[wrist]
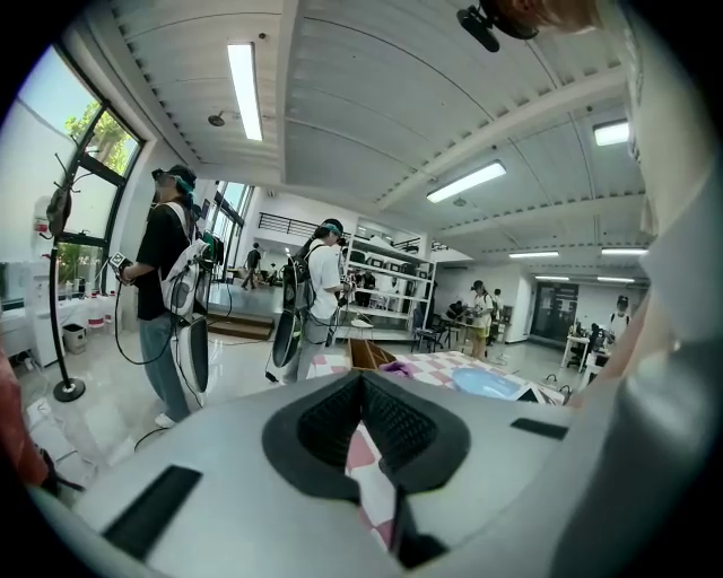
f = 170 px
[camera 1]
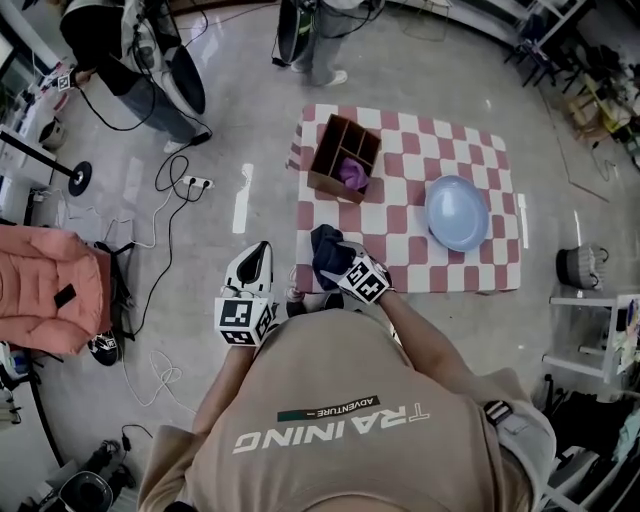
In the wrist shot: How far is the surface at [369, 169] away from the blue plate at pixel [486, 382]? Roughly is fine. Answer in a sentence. The vector from the surface at [369, 169] to the blue plate at pixel [486, 382] has a length of 2.9 m.
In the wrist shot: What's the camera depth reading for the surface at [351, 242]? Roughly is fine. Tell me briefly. The scene depth at the surface at [351, 242] is 2.8 m.
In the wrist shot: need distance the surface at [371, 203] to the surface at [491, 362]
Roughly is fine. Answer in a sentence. distance from the surface at [371, 203] to the surface at [491, 362] is roughly 4.3 m
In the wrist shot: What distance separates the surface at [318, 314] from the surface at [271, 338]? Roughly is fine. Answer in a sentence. Between the surface at [318, 314] and the surface at [271, 338], the distance is 1.7 m.
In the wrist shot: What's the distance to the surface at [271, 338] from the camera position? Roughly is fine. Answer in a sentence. From where the picture was taken, the surface at [271, 338] is about 2.5 m away.
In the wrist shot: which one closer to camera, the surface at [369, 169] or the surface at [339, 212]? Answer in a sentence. Weighing the surface at [369, 169] against the surface at [339, 212] for camera distance, the nearer is the surface at [369, 169].
